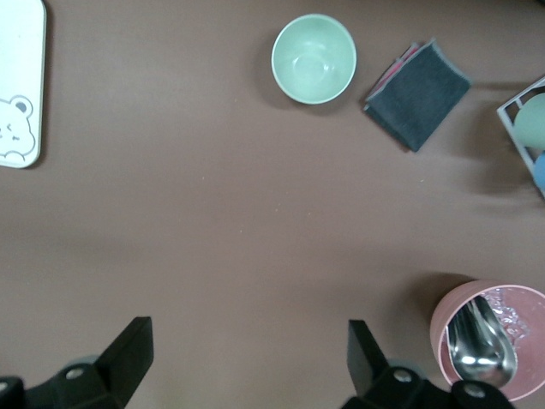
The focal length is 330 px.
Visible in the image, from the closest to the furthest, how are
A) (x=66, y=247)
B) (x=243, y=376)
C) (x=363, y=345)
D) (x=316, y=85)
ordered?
(x=363, y=345) → (x=316, y=85) → (x=66, y=247) → (x=243, y=376)

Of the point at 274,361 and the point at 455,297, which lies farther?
the point at 274,361

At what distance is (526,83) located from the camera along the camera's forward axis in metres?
0.529

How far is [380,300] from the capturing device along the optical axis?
0.579 m

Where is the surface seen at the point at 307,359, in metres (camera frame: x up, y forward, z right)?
(-0.279, 0.593, 0.062)

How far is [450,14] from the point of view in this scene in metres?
0.510

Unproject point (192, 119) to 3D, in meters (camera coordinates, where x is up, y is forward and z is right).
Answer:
(0.135, 0.527, -0.127)

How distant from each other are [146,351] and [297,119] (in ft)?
1.460

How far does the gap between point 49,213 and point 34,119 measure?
0.496 feet

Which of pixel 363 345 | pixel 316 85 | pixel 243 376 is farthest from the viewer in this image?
pixel 243 376

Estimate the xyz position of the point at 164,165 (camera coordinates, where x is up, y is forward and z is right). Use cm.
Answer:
(6.2, 53.7, -17.4)

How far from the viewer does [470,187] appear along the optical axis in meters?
0.553

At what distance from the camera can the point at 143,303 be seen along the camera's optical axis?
0.572m

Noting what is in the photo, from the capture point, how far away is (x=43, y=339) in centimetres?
57.8

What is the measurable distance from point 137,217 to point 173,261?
9.5 centimetres

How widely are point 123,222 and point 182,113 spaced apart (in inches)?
8.05

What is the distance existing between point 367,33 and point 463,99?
0.189 meters

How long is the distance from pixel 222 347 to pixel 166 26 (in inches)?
21.19

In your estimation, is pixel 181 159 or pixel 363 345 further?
pixel 181 159

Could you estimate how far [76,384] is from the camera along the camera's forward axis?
100mm

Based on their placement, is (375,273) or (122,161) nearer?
(122,161)

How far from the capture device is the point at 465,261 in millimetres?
572

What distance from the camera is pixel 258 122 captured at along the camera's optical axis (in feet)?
1.738
